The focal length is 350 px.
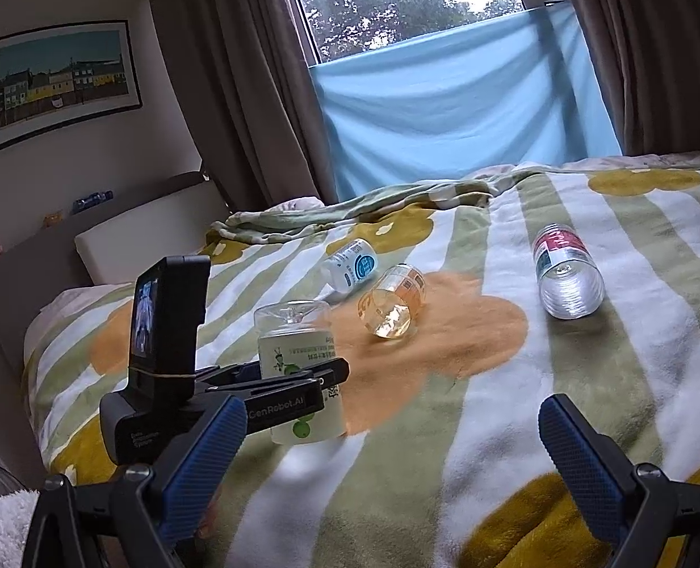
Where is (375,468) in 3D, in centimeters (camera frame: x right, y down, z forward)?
(1.5, 12.6, 21.6)

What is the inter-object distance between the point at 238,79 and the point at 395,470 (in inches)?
54.84

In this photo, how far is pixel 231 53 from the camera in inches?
43.36

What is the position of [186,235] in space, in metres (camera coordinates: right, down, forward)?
(-0.627, -0.189, 1.221)

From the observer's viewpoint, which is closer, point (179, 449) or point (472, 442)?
point (179, 449)

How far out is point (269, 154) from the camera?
1.237 metres

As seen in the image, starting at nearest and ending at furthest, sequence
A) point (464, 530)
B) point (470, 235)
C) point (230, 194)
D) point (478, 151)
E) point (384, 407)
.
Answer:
1. point (464, 530)
2. point (384, 407)
3. point (470, 235)
4. point (478, 151)
5. point (230, 194)

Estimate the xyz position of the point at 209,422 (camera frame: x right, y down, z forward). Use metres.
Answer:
(-0.044, 0.041, 0.094)

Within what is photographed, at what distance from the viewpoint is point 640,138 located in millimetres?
742

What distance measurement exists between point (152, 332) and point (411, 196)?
742 millimetres

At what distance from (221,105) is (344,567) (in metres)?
1.552

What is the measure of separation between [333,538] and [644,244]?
0.467m

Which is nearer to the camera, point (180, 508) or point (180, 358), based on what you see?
point (180, 508)

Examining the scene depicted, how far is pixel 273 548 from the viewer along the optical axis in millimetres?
176

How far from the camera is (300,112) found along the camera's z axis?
1.196 m

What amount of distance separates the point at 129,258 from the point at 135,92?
81.1 centimetres

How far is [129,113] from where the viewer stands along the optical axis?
115.2cm

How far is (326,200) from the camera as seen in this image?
135.9cm

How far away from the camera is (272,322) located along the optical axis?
25.2cm

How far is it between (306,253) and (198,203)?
30.69 inches

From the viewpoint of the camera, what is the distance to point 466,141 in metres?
1.155

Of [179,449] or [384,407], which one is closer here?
[179,449]

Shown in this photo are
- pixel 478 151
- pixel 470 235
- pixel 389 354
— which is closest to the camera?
pixel 389 354
